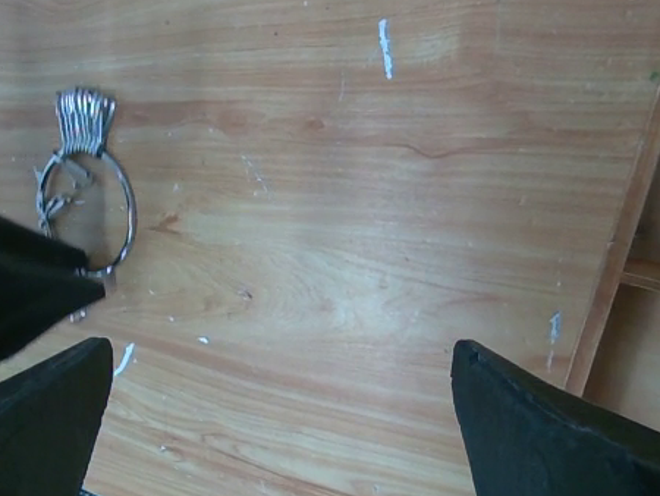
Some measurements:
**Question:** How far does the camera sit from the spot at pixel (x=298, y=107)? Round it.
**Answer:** 29 centimeters

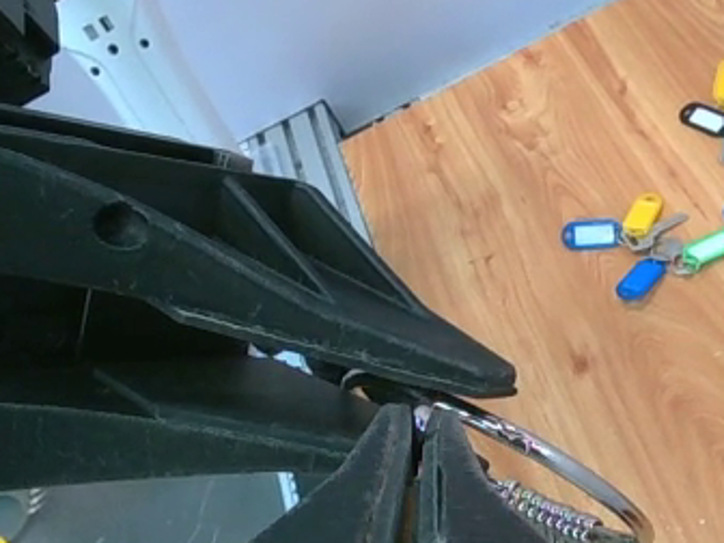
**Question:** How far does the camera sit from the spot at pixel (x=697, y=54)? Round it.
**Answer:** 71 centimeters

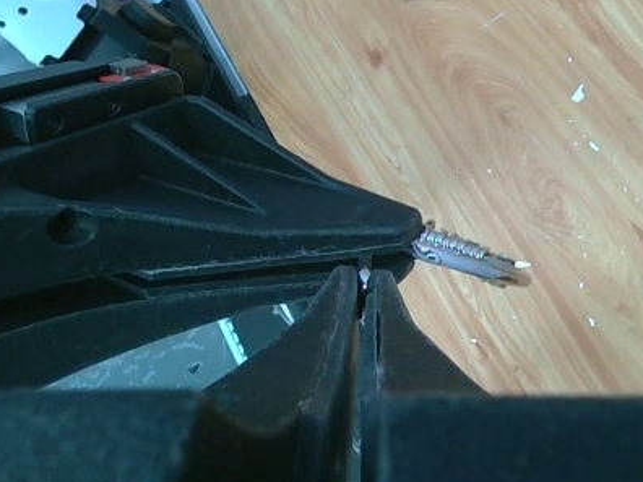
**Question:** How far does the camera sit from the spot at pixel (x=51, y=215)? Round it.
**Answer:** 13 centimeters

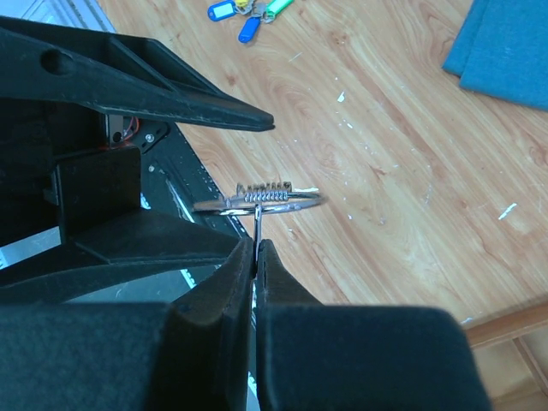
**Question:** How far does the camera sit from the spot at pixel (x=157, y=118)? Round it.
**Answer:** 13 centimeters

